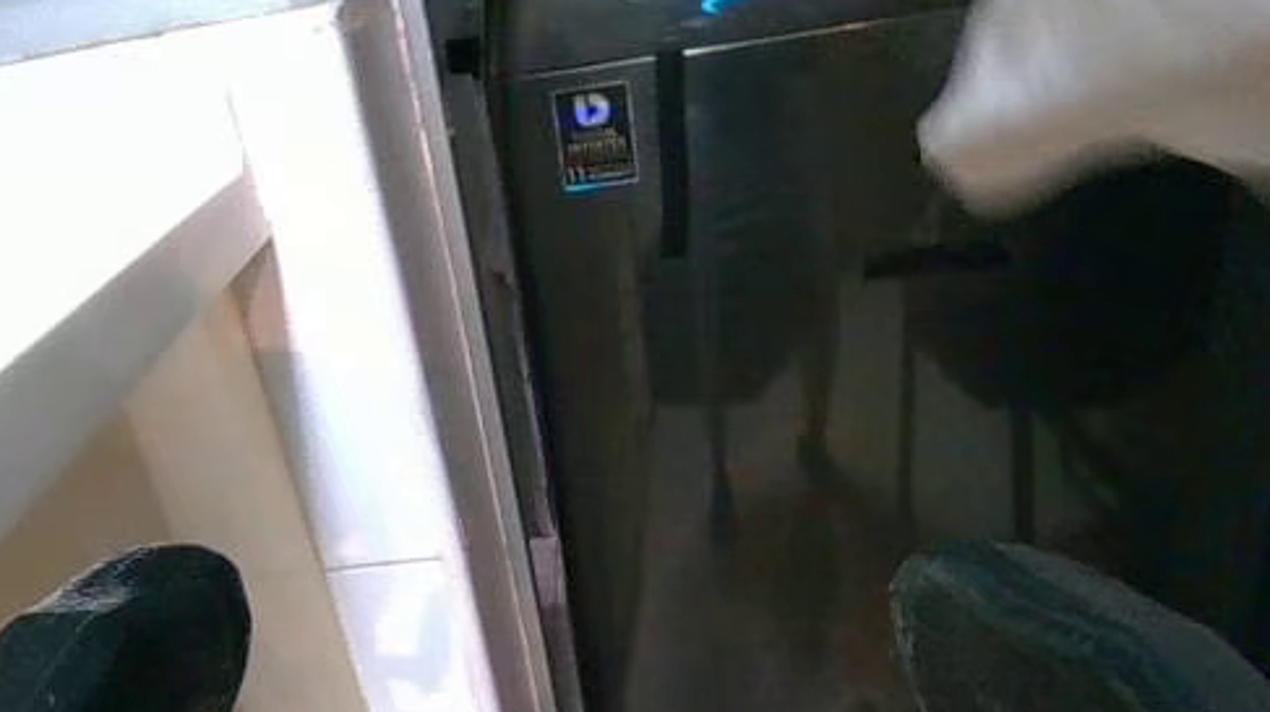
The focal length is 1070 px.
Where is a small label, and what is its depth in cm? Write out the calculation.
Pixel: (593, 118)
Endpoints: (590, 89), (602, 187)
Apparent size = √((602 − 590)² + (187 − 89)²) = 99 px
Real size ≈ 5.8 cm
Depth = focal length × real size / apparent size = 1070 × 5.8 / 99 = 62.7 cm
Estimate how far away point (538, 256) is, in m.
0.69
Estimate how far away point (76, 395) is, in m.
0.33
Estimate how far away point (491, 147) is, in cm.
66.6
